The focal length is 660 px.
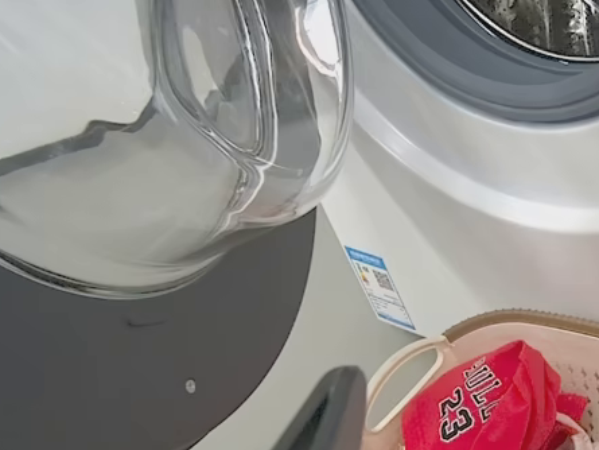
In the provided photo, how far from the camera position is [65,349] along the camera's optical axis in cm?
33.5

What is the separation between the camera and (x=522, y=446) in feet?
1.369

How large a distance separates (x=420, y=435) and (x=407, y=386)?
8.4 centimetres

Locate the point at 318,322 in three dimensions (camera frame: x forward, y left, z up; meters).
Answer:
(0.930, -0.026, -0.134)

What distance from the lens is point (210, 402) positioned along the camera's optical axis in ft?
1.333

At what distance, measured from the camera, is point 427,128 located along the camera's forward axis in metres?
0.564

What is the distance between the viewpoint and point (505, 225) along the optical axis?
0.530m

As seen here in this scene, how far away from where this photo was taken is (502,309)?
61.0 cm

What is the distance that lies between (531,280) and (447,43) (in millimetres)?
210

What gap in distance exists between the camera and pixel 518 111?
1.553 ft

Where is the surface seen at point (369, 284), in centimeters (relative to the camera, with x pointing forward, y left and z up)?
(79.9, -8.3, -7.2)

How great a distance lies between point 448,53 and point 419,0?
2.18 inches

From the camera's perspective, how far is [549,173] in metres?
0.483

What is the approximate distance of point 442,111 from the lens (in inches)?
21.25

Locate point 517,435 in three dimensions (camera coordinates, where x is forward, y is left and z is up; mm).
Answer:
(414, -141, -140)
